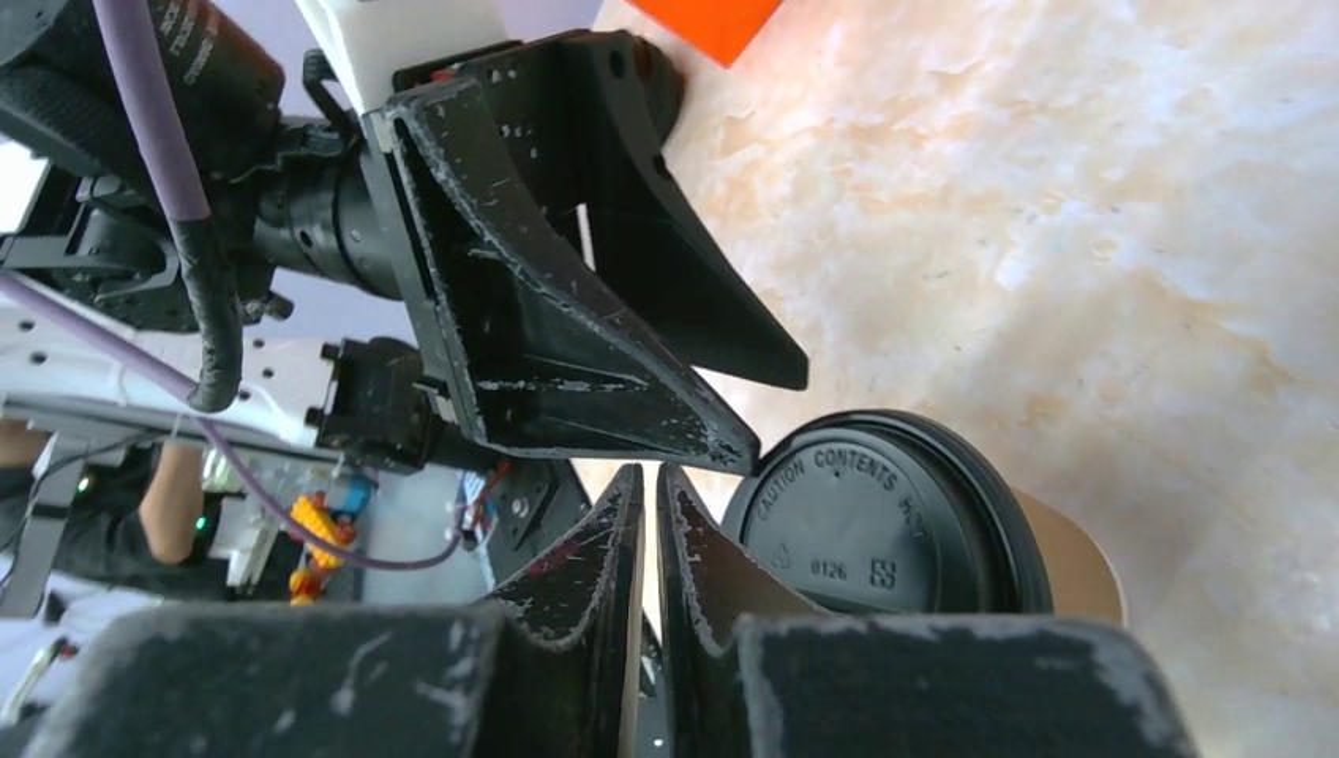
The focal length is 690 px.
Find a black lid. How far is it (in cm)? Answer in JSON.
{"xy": [877, 514], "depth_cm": 15.4}
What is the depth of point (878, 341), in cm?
29.5
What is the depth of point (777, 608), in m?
0.075
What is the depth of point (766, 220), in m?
0.377
